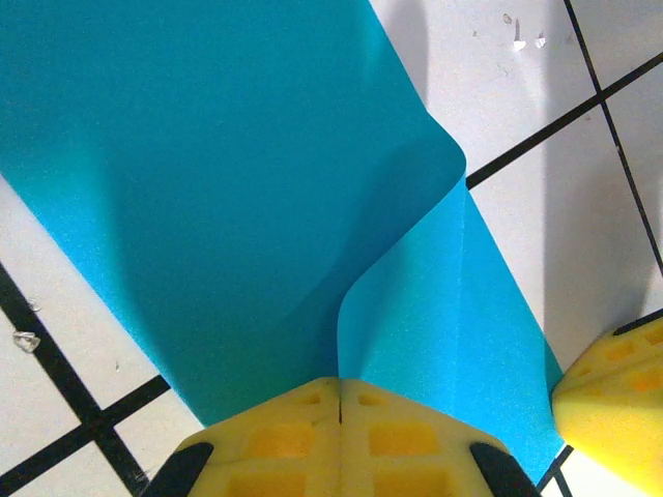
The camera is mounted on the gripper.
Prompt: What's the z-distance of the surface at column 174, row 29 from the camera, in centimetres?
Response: 9.0 centimetres

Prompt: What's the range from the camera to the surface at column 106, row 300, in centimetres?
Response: 8.1 centimetres

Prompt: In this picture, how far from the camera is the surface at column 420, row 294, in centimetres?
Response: 11.4 centimetres

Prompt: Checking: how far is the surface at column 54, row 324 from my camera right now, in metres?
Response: 0.077 metres

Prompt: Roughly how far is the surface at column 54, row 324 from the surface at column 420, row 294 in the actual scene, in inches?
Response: 3.4 inches

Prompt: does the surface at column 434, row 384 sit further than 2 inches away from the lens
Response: Yes

